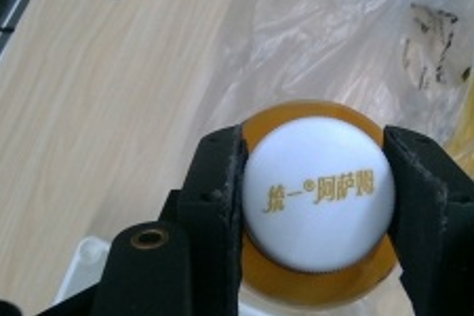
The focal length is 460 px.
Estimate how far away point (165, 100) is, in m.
0.429
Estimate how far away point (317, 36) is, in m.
0.353
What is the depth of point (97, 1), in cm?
46.1
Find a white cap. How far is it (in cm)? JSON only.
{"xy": [319, 184], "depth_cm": 9.0}
